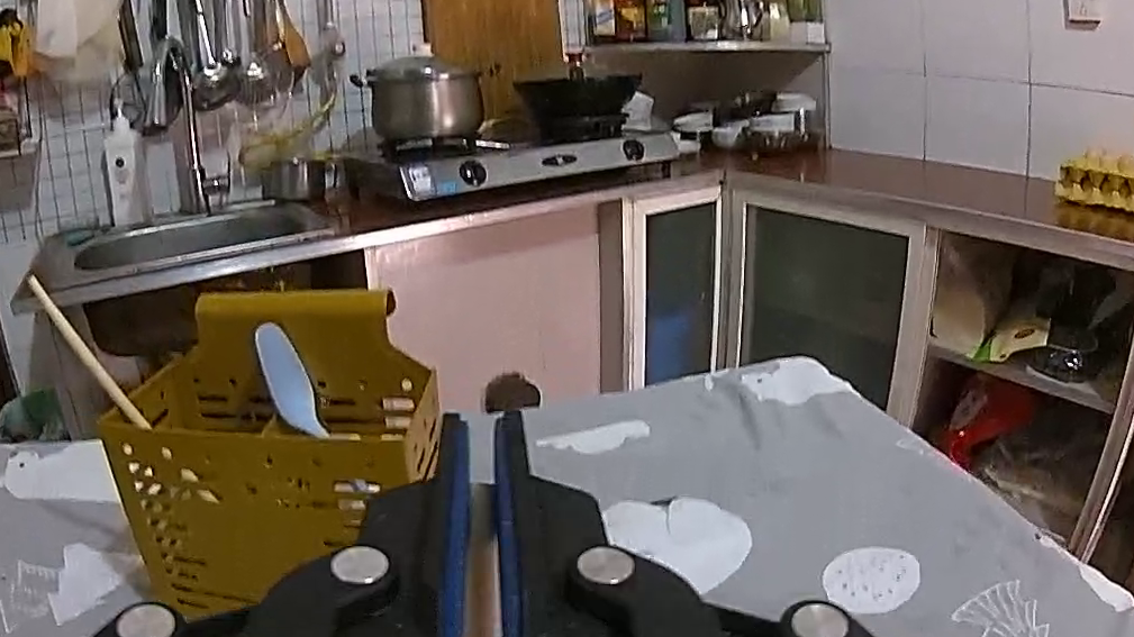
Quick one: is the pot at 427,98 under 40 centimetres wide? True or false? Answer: true
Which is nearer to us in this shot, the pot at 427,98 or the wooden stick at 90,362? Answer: the wooden stick
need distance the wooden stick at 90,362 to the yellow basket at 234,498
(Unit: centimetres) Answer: approx. 9.6 centimetres
